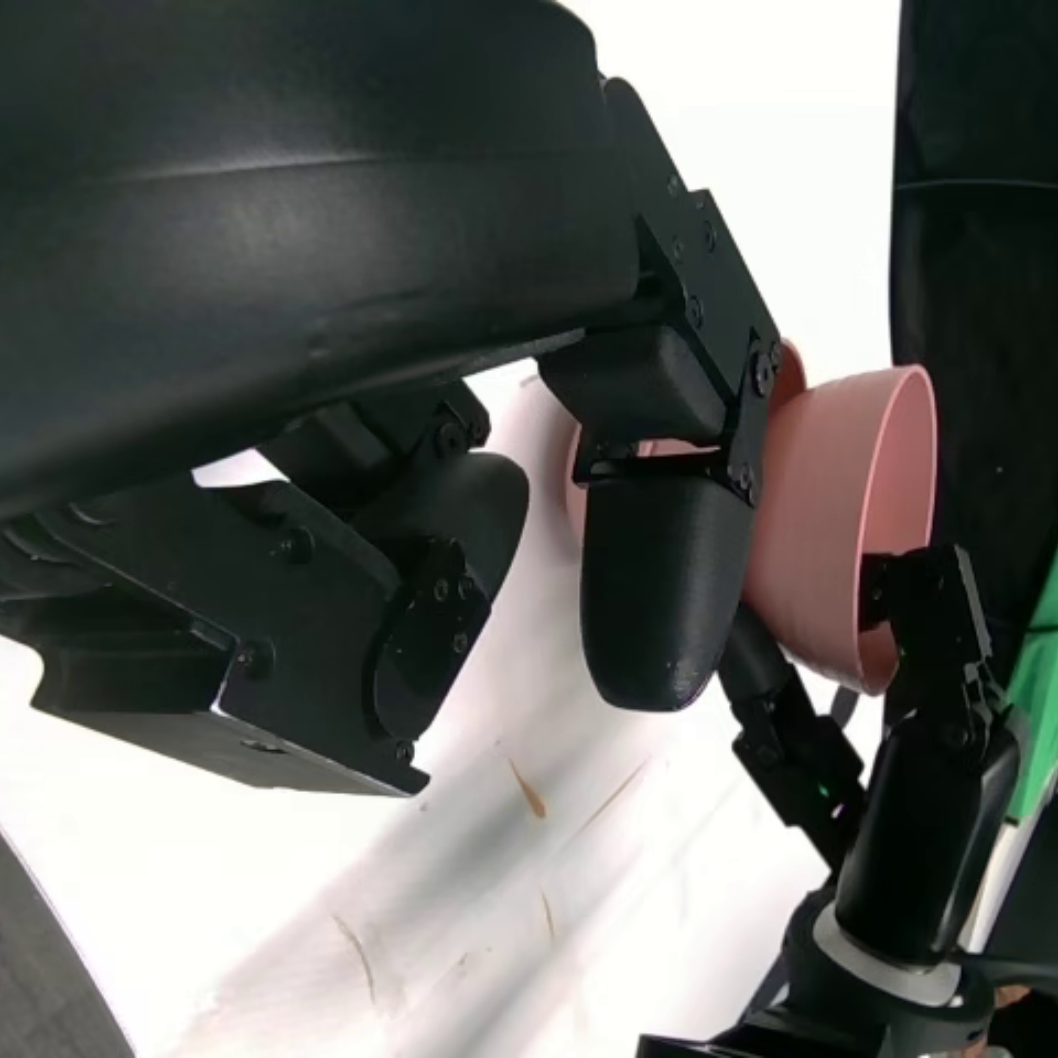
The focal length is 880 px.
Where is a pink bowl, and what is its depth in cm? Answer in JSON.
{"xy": [854, 519], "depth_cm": 26.6}
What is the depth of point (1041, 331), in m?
0.914
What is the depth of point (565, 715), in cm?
40.0
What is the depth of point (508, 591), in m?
0.345
